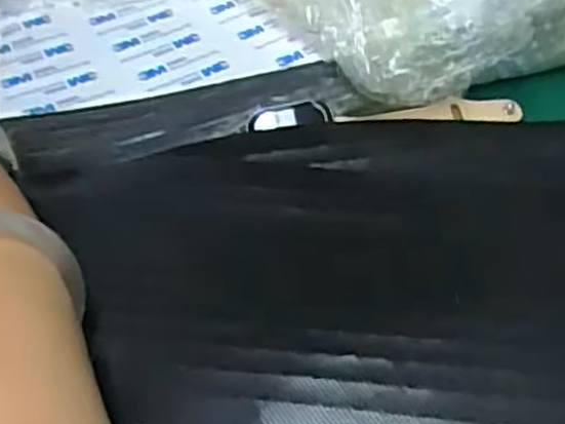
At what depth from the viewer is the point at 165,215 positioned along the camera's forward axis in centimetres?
32.5

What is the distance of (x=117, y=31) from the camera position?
1.204ft

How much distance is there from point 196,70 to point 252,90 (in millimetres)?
27

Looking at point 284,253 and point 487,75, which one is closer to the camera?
point 284,253

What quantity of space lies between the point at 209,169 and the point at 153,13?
100mm

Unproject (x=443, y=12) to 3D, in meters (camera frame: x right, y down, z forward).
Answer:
(0.075, -0.093, 0.335)

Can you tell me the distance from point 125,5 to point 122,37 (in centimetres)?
2.5

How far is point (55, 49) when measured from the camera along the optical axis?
36.1 centimetres

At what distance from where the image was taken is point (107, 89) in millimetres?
336

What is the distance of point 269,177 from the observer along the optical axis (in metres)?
0.324

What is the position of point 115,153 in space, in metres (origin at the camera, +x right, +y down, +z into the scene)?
(-0.075, -0.027, 0.350)

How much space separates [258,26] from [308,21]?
0.034 meters

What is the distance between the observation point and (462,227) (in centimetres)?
31.6

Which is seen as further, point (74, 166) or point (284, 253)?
point (74, 166)

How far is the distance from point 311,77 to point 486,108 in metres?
0.086

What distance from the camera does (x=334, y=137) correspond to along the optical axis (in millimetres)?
335

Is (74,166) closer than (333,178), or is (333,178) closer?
(333,178)

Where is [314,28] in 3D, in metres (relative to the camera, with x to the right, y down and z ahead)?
(0.014, -0.082, 0.330)

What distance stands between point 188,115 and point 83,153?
0.165 ft

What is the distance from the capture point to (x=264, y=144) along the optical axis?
13.17 inches

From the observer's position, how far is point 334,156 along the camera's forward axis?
0.326 metres
